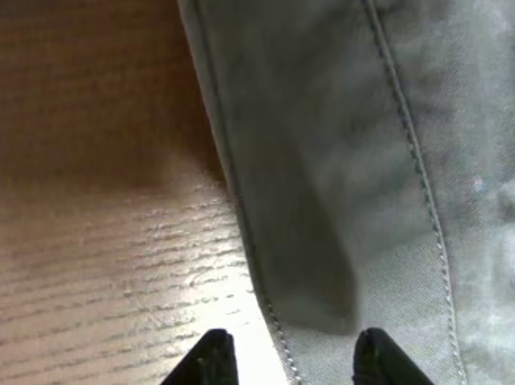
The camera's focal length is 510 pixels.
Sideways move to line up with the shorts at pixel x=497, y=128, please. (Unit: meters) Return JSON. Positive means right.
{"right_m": 0.05}
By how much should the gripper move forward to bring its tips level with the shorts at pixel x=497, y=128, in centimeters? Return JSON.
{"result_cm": 4}
